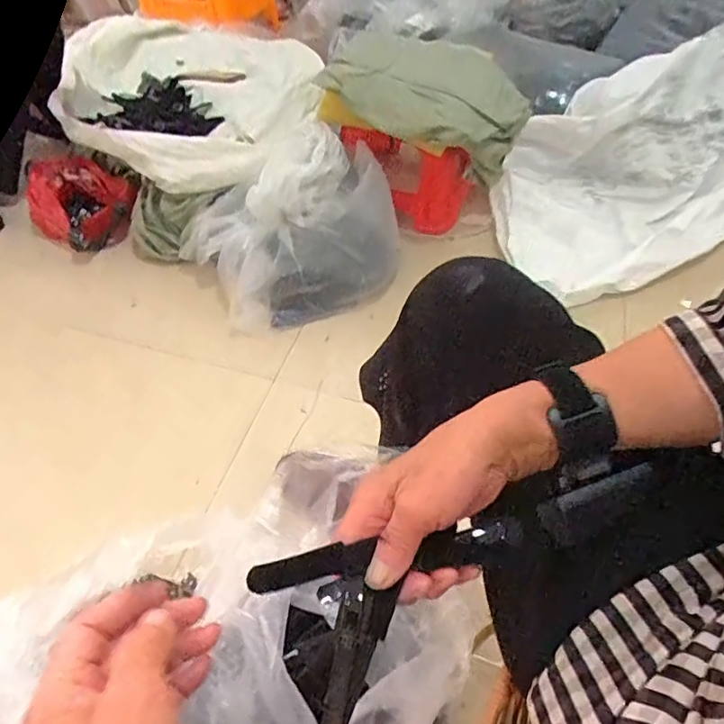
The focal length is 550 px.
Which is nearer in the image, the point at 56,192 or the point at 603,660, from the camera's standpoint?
the point at 603,660

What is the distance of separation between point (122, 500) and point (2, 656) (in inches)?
11.70

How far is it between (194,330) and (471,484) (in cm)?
87.2

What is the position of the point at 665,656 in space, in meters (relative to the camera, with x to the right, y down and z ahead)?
(0.167, 0.161, 0.299)

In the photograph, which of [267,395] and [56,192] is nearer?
[267,395]

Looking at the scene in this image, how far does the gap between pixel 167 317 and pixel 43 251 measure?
1.226 ft

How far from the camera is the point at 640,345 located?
0.34 m

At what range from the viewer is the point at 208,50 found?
5.165 ft

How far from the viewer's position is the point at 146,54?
1476 millimetres

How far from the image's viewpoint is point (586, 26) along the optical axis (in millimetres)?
1590

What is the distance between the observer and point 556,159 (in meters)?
1.31

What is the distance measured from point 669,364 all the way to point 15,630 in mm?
716

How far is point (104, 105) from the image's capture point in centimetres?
129.0

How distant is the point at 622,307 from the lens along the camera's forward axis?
113.3 cm

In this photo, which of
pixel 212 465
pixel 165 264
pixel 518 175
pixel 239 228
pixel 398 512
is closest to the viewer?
pixel 398 512

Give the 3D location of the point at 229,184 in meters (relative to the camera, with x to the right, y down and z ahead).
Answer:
(-0.275, -0.369, 1.131)

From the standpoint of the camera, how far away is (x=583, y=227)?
1248mm

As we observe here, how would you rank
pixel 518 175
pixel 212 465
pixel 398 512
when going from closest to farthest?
pixel 398 512, pixel 212 465, pixel 518 175

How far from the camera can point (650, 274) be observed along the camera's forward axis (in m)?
1.16

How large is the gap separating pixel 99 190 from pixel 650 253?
1212 millimetres

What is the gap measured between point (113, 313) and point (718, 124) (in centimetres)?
139.1

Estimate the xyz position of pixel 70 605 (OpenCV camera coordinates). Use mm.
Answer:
(-354, 296, 663)

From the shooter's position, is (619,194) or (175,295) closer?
(175,295)
